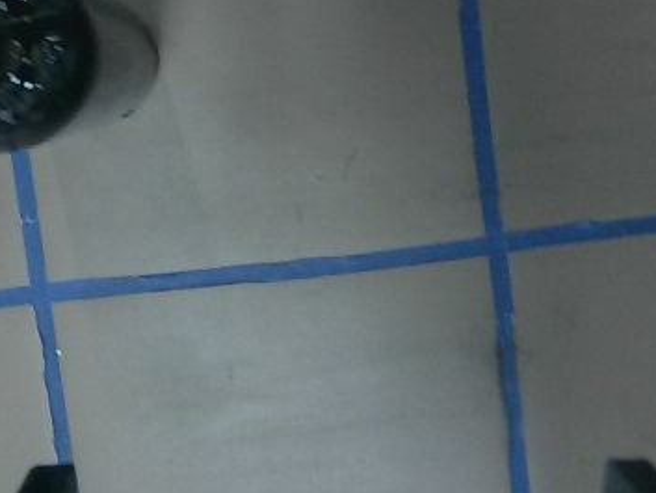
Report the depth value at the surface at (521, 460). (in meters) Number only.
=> 0.476
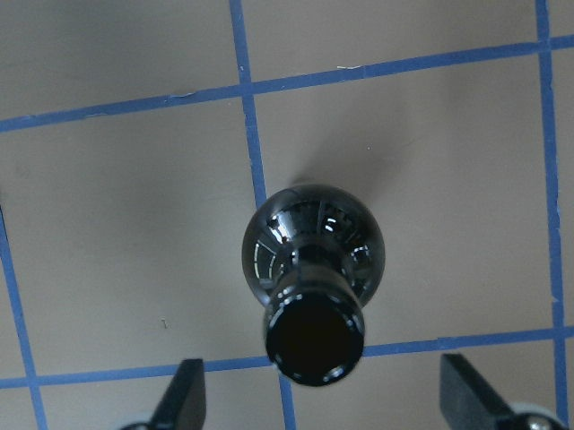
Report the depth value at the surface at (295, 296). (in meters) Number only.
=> 0.114
